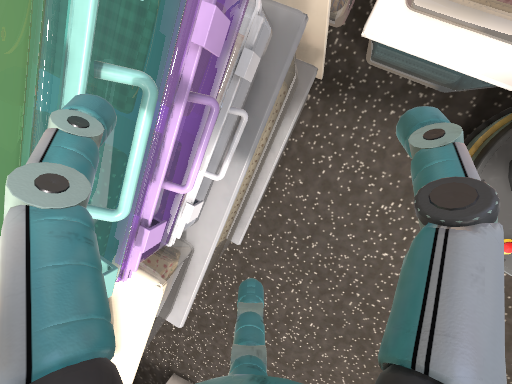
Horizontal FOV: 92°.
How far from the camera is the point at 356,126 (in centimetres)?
97.1

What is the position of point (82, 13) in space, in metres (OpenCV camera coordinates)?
(-0.088, -0.090, 0.126)

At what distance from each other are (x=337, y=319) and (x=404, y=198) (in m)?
0.65

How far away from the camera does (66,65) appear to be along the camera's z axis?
13.5 cm

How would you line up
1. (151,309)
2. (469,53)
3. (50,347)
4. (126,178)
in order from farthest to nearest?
1. (469,53)
2. (151,309)
3. (126,178)
4. (50,347)

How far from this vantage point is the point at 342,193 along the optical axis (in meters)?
1.04

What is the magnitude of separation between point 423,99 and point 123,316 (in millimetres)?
1085

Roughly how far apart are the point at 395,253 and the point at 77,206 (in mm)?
1191

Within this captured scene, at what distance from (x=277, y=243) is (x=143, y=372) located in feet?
4.59

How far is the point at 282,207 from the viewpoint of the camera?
1.13 metres

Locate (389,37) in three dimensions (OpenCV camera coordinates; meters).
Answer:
(0.314, -0.364, 0.585)

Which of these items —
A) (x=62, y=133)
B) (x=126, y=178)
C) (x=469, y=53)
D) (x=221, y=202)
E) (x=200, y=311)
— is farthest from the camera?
(x=200, y=311)

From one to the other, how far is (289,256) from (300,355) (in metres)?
0.56

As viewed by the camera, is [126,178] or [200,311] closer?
[126,178]

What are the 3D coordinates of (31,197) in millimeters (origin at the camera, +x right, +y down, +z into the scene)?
(-54, 1, 60)

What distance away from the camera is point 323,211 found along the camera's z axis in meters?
1.08

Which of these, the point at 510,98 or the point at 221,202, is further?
the point at 510,98

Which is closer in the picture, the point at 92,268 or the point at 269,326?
the point at 92,268

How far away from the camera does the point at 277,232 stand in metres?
1.17

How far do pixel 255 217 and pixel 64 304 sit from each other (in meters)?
1.14

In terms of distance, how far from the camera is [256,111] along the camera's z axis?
40.9cm

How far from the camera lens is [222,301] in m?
1.36

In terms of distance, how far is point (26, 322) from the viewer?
0.04 m
